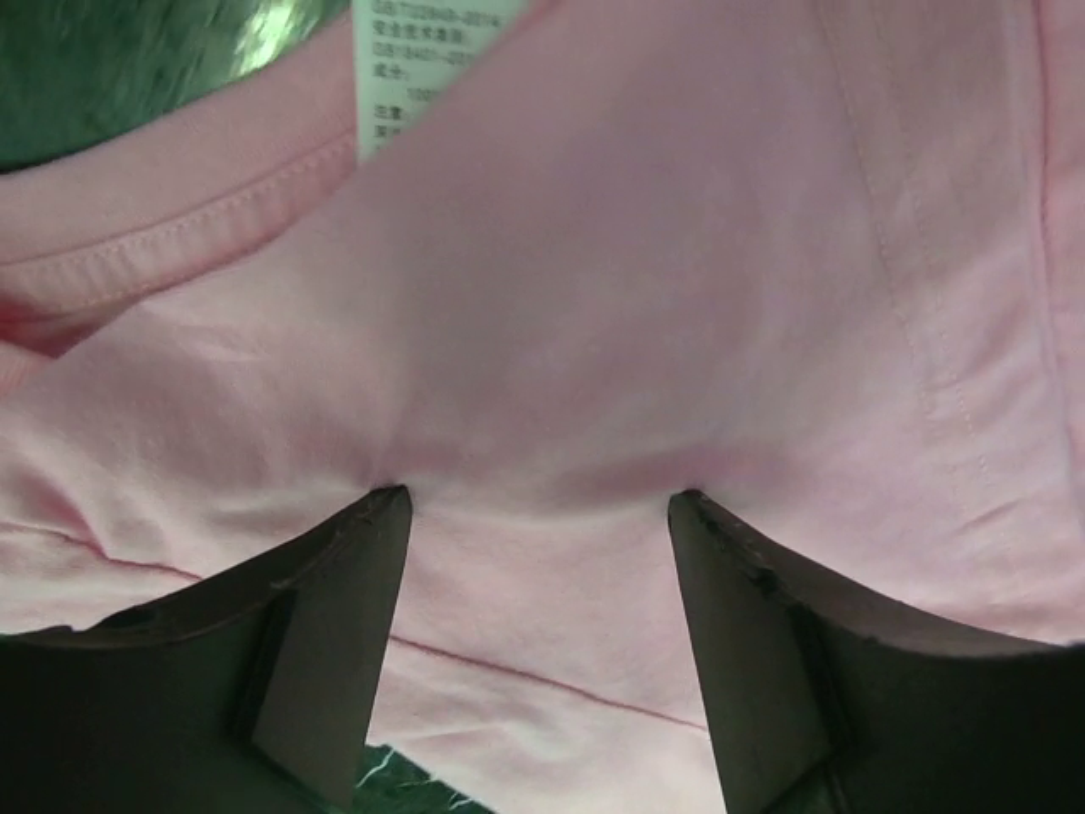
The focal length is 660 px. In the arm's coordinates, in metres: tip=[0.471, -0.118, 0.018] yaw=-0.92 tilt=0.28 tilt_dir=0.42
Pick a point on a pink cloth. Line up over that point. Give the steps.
Pink cloth: at (751, 253)
Spot straight below the gripper: (536, 499)
Offset right in the image ≈ 0.039 m
Offset up in the image ≈ 0.057 m
Image right, in the arm's axes = (cos(yaw), sin(yaw)) = (cos(-0.92), sin(-0.92)) = (0.606, -0.796)
Image up, in the arm's axes = (-sin(yaw), cos(yaw)) = (0.796, 0.606)
Move = offset right × image right + offset up × image up = 0.039 × (0.606, -0.796) + 0.057 × (0.796, 0.606) = (0.069, 0.003) m
Target = tip + move = (0.471, -0.118) + (0.069, 0.003) = (0.540, -0.115) m
Length of the move = √(0.069² + 0.003²) = 0.069 m
Lined up before the move (within 0.02 m)? 0.069 ≥ 0.02, so no
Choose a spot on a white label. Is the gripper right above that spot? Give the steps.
White label: at (412, 46)
Spot straight below the gripper: (536, 499)
Offset right in the image ≈ -0.019 m
Offset up in the image ≈ 0.090 m
Image right, in the arm's axes = (cos(yaw), sin(yaw)) = (cos(-0.92), sin(-0.92)) = (0.606, -0.796)
Image up, in the arm's axes = (-sin(yaw), cos(yaw)) = (0.796, 0.606)
Move = offset right × image right + offset up × image up = -0.019 × (0.606, -0.796) + 0.090 × (0.796, 0.606) = (0.060, 0.070) m
Target = tip + move = (0.471, -0.118) + (0.060, 0.070) = (0.531, -0.048) m
Length of the move = √(0.060² + 0.070²) = 0.092 m
Lined up (within 0.02 m)? 0.092 ≥ 0.02, so no
